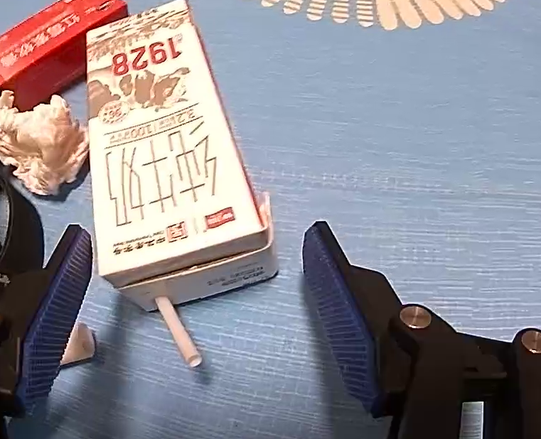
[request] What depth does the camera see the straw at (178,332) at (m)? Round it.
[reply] 0.13 m
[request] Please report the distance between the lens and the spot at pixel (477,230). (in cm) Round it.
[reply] 15 cm
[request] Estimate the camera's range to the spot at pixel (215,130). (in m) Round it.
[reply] 0.13 m
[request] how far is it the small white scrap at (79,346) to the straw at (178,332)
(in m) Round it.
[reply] 0.04 m
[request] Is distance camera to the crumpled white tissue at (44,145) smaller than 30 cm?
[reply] yep
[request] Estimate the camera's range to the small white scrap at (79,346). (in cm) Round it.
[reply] 13 cm
